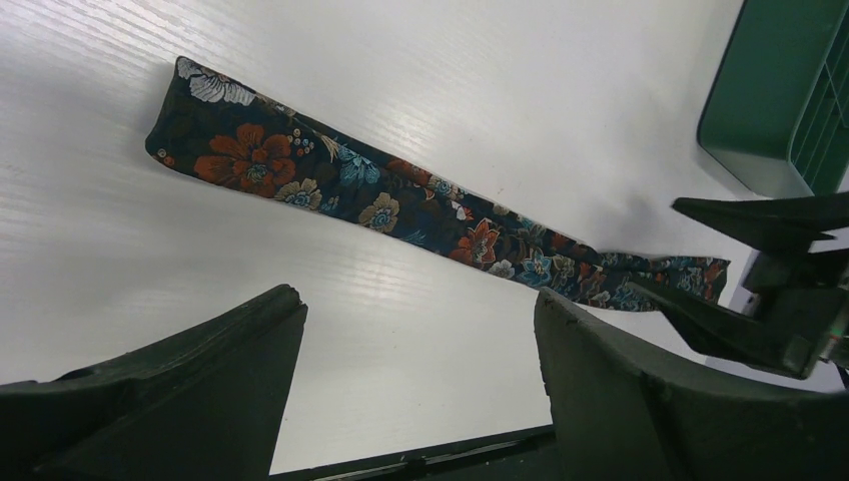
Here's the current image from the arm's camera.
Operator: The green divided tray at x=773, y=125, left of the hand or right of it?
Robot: For the green divided tray at x=773, y=125, it's right.
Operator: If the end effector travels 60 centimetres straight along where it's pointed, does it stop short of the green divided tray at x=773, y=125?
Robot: no
